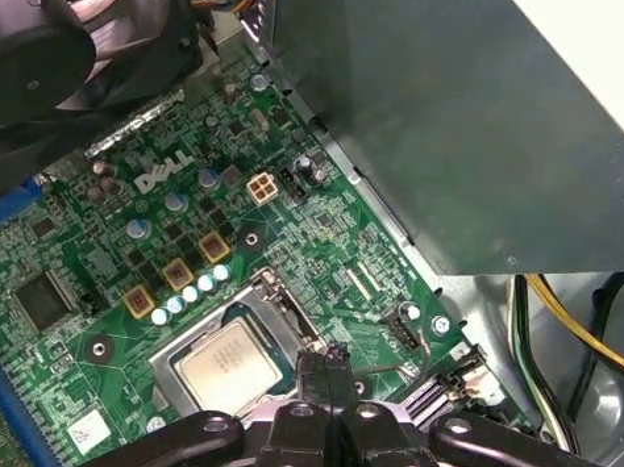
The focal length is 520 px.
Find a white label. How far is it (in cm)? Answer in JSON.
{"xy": [90, 429], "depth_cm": 20.2}
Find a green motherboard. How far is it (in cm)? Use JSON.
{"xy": [149, 284], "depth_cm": 21.5}
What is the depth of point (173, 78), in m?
0.176
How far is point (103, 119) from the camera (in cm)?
17.8
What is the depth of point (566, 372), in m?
0.231
